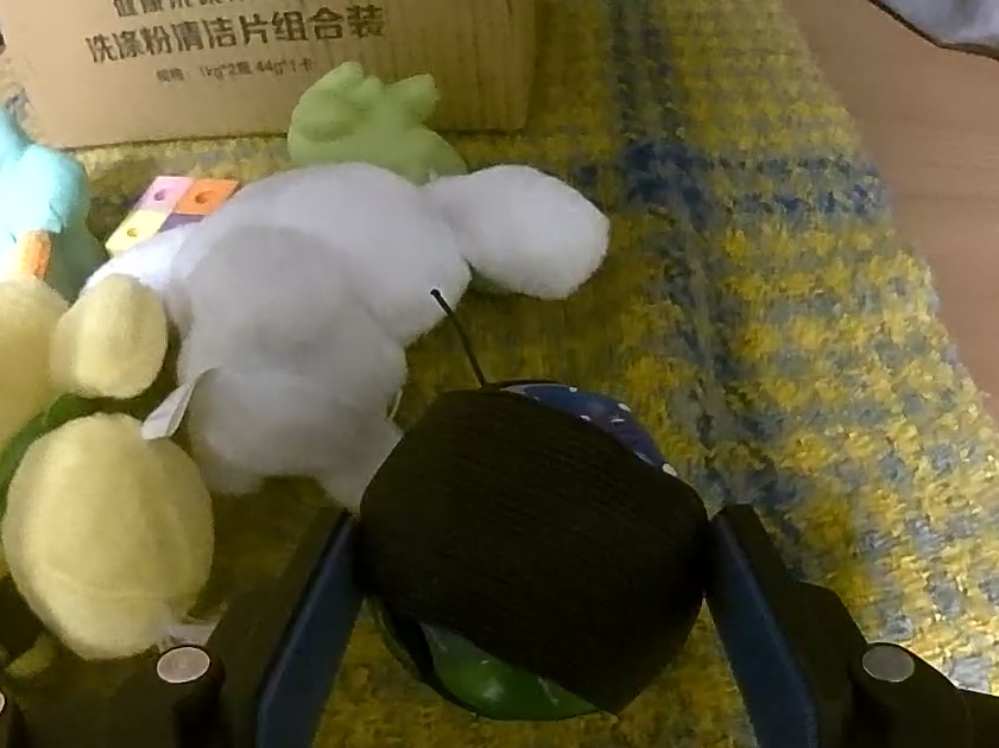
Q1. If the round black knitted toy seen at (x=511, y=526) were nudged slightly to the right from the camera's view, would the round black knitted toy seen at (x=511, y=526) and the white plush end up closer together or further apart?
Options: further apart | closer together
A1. further apart

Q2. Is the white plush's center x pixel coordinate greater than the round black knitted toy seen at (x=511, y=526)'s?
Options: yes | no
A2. no

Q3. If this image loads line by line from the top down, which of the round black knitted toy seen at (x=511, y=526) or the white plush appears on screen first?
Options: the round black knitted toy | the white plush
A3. the white plush

